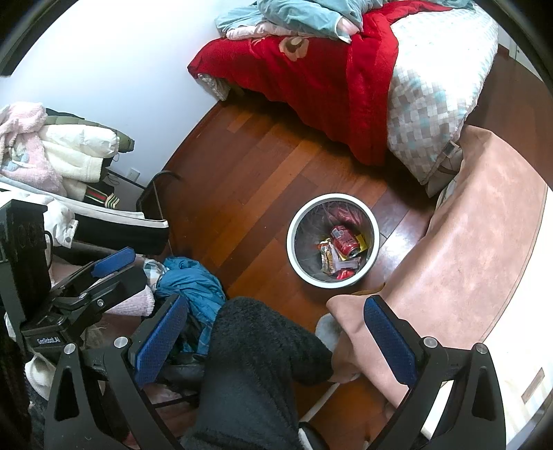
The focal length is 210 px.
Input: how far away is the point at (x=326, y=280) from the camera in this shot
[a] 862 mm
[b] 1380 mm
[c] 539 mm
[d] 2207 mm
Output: [c]
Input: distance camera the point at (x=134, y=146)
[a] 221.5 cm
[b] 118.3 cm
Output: [b]
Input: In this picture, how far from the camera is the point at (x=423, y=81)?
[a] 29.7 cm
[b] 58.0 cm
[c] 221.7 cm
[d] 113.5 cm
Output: [a]
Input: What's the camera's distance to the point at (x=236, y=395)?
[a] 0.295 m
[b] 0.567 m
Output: [a]
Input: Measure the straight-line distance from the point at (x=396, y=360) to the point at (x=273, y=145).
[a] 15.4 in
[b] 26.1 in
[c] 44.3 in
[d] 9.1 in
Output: [c]
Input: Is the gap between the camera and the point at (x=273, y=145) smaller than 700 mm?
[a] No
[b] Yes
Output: [a]
